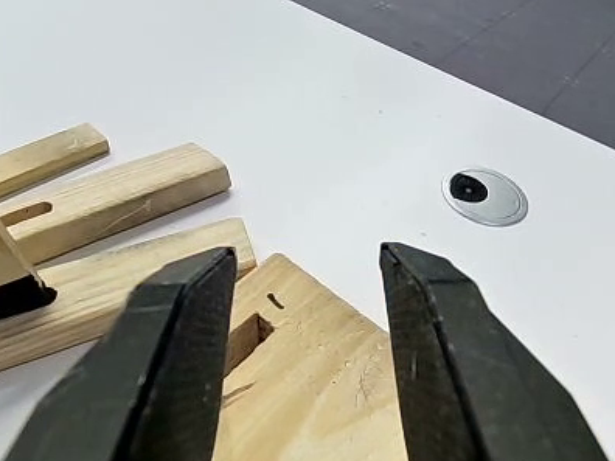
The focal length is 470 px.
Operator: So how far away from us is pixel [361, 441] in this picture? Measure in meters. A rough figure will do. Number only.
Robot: 0.18
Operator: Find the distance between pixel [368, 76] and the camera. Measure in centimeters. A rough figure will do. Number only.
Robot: 42
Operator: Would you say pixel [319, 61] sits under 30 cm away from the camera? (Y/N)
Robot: N
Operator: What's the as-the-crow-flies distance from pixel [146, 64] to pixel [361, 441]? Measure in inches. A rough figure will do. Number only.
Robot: 14
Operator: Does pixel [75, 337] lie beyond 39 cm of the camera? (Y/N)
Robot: N
